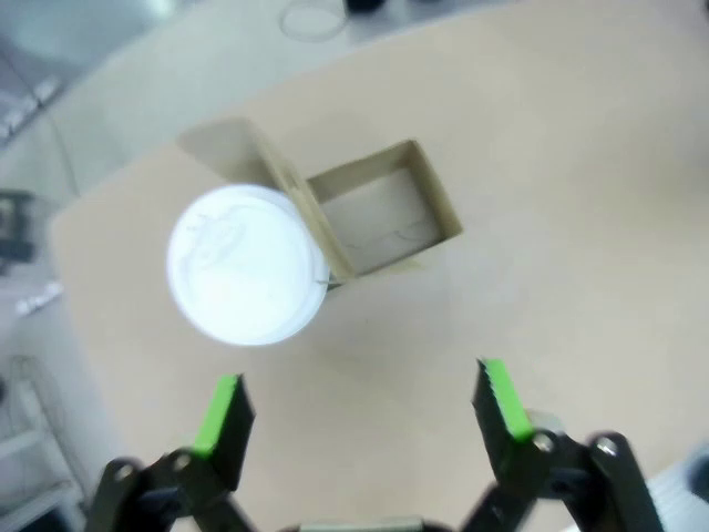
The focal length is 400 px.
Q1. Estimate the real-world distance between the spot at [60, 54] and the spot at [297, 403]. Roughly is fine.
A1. About 2.1 m.

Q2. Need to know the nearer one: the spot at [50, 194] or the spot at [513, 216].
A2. It's the spot at [513, 216].

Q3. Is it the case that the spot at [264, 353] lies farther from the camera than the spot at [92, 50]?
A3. Nope

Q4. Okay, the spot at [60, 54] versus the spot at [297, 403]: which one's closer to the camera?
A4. I'd say the spot at [297, 403].

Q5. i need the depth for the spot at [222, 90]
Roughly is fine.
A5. The spot at [222, 90] sits about 1.3 m away.

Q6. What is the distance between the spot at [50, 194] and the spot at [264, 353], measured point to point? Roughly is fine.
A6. About 1.7 m, straight-line.

